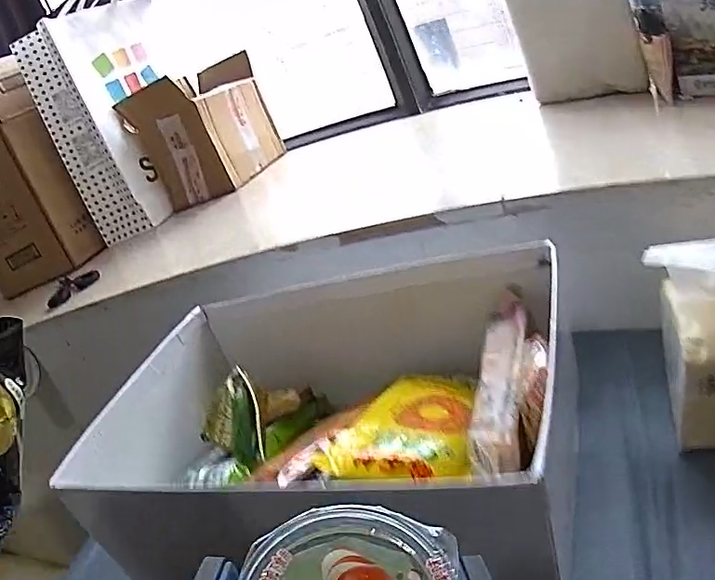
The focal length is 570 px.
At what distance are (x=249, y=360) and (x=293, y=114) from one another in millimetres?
710

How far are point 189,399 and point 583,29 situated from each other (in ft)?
2.134

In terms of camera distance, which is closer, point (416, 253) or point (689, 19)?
point (416, 253)

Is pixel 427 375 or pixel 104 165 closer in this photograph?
pixel 427 375

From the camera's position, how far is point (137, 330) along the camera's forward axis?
2.008 ft

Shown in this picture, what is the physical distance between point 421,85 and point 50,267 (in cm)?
69.6

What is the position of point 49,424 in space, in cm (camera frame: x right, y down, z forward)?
(-47.4, 18.6, 77.1)

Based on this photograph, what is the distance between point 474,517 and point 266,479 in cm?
15.8

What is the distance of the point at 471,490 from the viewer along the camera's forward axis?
19.5cm

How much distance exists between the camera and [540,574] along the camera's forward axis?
0.209 m

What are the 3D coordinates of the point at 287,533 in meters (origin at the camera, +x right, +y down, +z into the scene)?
(-0.014, 0.049, 0.108)

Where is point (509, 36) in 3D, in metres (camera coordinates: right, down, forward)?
(0.253, -0.445, 0.890)

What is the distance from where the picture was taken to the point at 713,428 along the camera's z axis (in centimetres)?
29.3

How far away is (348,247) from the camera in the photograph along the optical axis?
1.609 feet

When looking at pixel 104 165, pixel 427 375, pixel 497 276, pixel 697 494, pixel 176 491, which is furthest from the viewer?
pixel 104 165

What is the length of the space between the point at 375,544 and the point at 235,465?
10.96 inches

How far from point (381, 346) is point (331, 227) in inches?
5.38

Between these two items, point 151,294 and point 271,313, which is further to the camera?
point 151,294

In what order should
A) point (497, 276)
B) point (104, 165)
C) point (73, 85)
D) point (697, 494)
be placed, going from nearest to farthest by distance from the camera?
point (697, 494) < point (497, 276) < point (73, 85) < point (104, 165)

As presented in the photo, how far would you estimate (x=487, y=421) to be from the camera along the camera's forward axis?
26.7 centimetres

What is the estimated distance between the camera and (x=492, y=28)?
0.891m

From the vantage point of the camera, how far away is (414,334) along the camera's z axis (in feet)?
1.347

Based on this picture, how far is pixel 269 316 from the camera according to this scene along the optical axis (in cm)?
44.8
